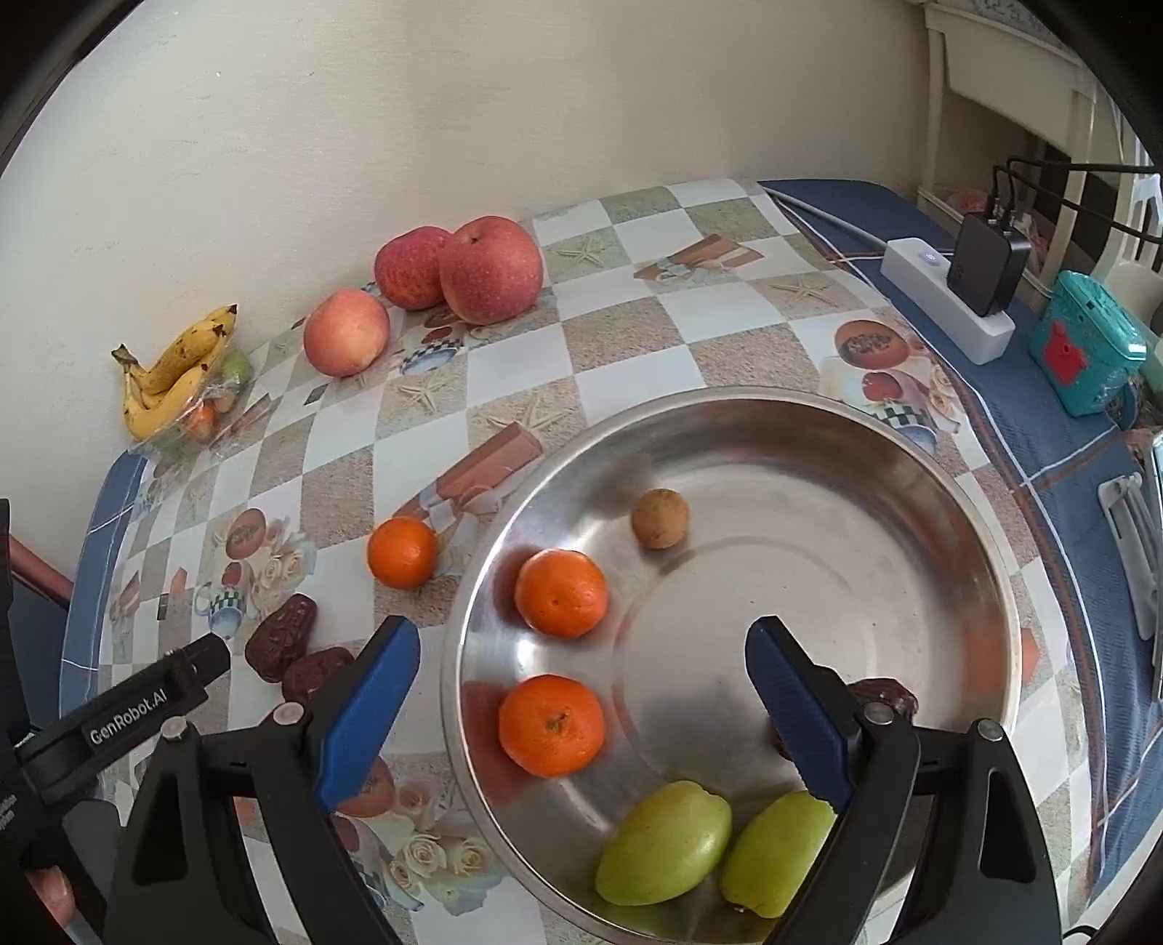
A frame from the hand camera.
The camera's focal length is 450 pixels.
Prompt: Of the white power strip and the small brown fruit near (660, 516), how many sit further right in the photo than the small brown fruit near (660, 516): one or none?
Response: One

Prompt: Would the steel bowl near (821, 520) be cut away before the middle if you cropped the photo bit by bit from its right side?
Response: Yes

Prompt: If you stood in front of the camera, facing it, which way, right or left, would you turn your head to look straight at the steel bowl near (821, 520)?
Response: Left

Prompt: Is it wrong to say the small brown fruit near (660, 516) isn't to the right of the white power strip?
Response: No

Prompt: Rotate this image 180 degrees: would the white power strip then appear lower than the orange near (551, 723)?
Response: Yes

